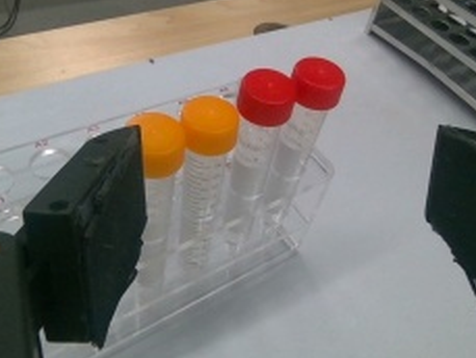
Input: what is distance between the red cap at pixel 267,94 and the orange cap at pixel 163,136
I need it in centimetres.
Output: 4.0 centimeters.
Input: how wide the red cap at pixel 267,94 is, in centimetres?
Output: 1.9 centimeters.
